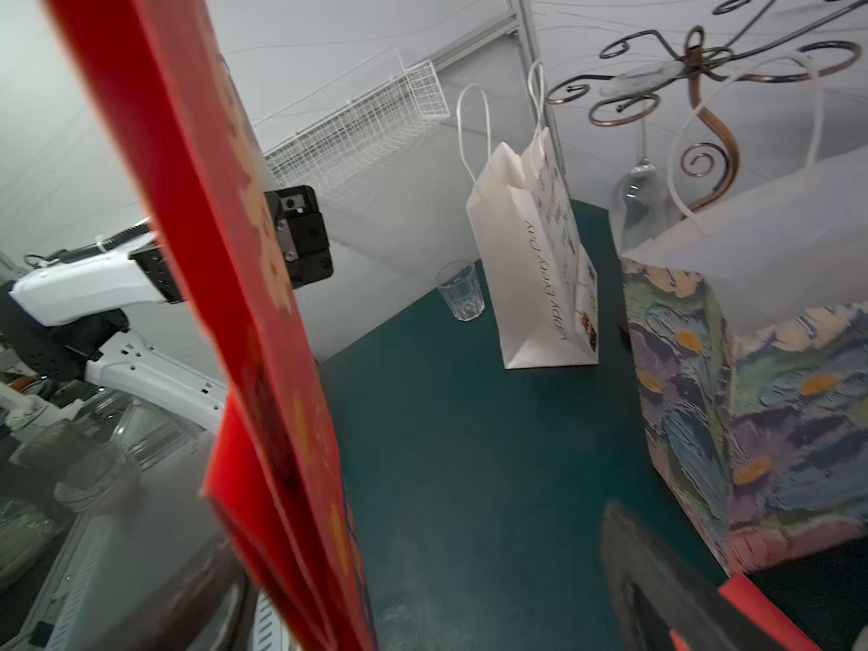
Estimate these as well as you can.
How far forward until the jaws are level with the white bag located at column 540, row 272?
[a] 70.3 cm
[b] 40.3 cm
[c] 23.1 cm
b
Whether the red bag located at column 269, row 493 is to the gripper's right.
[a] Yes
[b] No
b
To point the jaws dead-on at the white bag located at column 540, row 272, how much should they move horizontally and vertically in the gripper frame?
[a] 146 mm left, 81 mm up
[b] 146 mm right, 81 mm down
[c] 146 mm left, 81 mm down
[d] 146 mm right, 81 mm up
b
